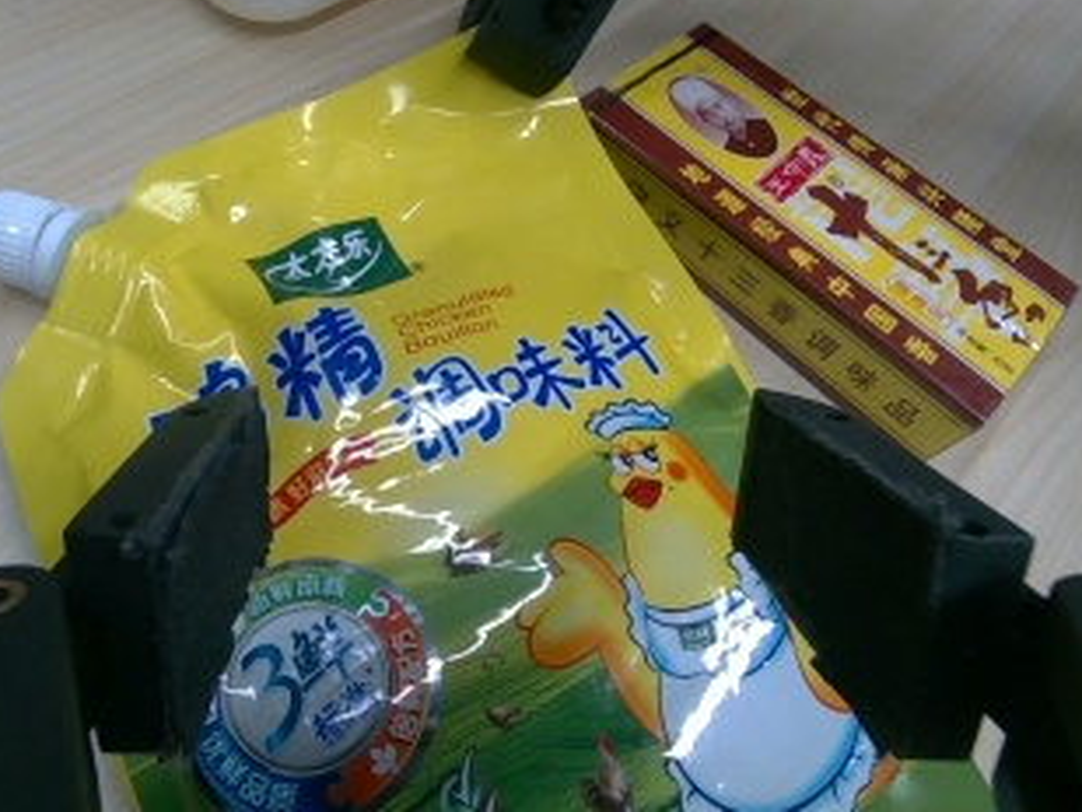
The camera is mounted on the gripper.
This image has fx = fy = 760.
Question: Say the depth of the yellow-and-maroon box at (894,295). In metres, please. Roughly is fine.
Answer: Its depth is about 0.17 metres.

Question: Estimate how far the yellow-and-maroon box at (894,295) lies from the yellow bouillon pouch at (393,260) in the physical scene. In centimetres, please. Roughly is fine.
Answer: It comes to 12 centimetres.

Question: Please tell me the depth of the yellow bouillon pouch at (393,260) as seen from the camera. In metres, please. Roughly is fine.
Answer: Roughly 0.17 metres.

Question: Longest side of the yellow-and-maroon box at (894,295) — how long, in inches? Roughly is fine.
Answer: It comes to about 5 inches.

